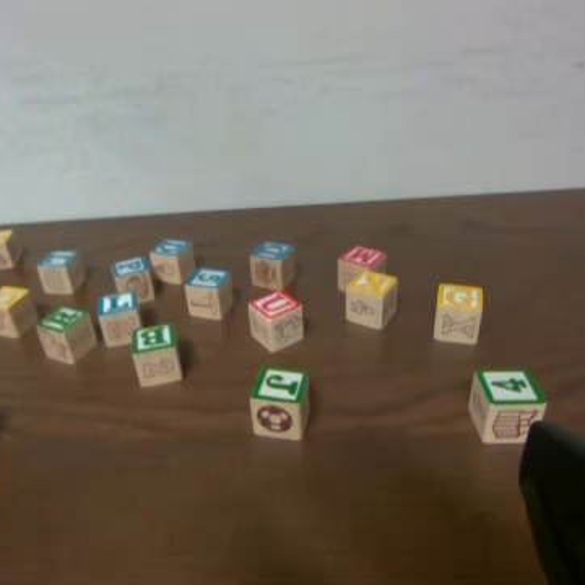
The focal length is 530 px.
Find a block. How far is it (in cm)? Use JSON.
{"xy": [507, 398], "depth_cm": 28.8}
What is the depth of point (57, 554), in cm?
26.8
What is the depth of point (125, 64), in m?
0.550
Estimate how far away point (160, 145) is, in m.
0.593
